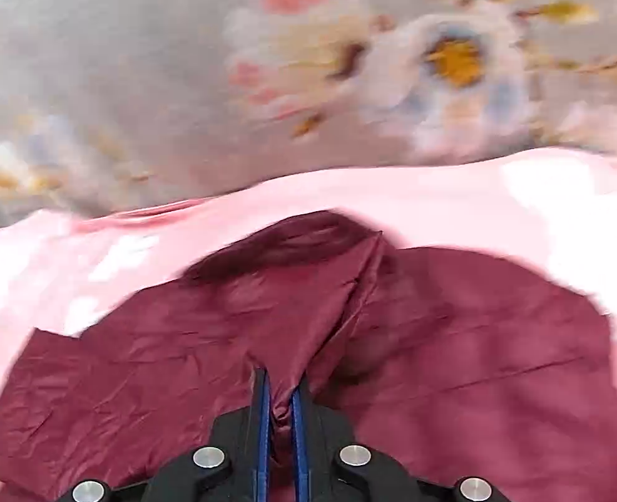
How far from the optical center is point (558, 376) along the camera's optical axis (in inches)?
8.03

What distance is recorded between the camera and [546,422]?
0.186m

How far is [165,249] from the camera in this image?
19.52 inches

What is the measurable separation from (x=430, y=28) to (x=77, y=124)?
18.50 inches

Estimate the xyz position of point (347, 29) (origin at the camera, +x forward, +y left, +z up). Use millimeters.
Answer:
(360, -44, 232)

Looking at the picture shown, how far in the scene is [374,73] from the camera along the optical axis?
399mm

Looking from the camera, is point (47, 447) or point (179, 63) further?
point (179, 63)

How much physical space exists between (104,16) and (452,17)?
0.382 metres

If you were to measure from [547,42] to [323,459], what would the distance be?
472 mm

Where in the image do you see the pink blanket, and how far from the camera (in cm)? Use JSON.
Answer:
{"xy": [592, 214], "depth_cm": 34.0}

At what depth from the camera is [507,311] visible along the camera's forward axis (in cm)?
25.6

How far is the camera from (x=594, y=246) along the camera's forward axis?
0.304m

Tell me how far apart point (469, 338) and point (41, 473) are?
0.344m

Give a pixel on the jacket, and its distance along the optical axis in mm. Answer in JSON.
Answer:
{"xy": [467, 366], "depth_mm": 231}

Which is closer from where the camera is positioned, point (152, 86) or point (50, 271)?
point (152, 86)

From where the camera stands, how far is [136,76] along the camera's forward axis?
1.322 ft

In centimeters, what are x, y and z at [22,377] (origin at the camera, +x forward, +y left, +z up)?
(31.8, 30.6, -13.0)

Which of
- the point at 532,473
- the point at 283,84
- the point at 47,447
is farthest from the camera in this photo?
the point at 283,84

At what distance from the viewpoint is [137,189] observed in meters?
0.551
